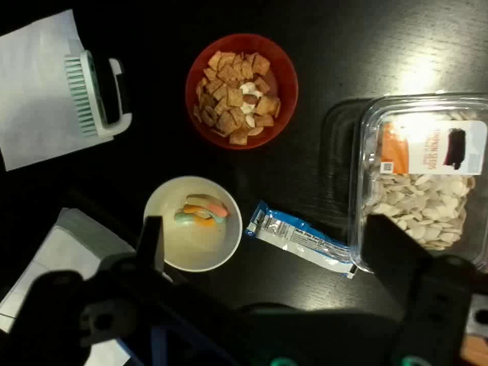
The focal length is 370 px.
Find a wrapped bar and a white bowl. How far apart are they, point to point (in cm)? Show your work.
Wrapped bar: at (304, 239), depth ≈ 45.9 cm
White bowl: at (197, 256), depth ≈ 45.8 cm
Offset in the image plane ≈ 13.3 cm
Depth offset = 45.9 - 45.8 = 0.1 cm
Straight-line distance = sqrt(offset in the image plane^2 + depth offset^2) = sqrt(13.3^2 + 0.1^2) = 13.3 cm
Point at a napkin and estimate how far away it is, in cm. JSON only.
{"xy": [20, 86], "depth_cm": 50.3}
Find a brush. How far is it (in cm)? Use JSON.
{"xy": [91, 96], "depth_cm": 44.9}
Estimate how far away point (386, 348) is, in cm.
7.7
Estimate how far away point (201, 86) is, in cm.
43.1
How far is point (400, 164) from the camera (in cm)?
36.5
